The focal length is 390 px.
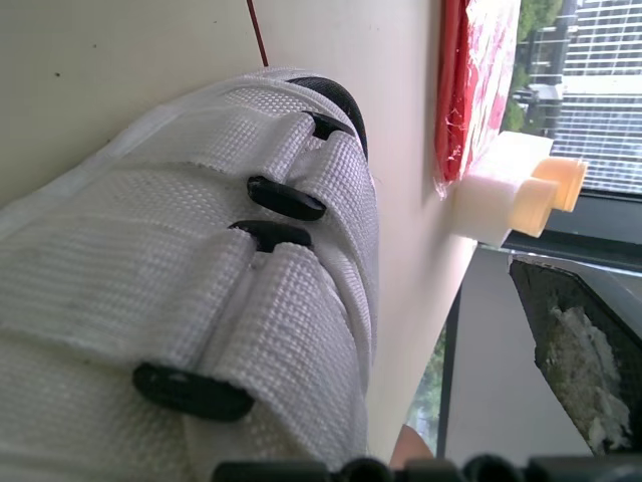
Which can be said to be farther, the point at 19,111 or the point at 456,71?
the point at 456,71

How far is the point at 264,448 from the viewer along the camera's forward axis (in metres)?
0.08

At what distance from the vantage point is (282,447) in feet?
0.26

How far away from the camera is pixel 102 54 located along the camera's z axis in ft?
0.26

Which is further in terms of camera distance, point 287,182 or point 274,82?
point 274,82

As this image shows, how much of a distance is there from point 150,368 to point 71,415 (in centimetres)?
1.6

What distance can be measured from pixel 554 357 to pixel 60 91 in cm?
11.8

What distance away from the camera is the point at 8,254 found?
82 millimetres

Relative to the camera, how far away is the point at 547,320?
0.09m

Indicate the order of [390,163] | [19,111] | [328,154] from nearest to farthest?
[19,111], [328,154], [390,163]

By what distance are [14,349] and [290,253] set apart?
58 mm

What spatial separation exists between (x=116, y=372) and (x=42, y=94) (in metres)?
0.06

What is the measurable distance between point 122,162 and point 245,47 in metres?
0.06

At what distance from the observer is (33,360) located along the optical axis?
7.5 cm

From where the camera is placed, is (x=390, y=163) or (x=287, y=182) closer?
(x=287, y=182)

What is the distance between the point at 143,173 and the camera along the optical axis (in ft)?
0.29

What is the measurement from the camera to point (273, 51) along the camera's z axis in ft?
0.41

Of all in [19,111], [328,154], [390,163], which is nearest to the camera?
[19,111]

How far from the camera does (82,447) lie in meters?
0.07

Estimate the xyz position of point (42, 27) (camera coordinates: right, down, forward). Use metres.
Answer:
(-0.052, -0.040, 0.070)

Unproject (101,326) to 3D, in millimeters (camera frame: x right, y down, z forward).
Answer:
(-44, 16, 77)

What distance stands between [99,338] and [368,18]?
174 millimetres

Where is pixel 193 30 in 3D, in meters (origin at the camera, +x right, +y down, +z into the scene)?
(-0.033, -0.054, 0.097)
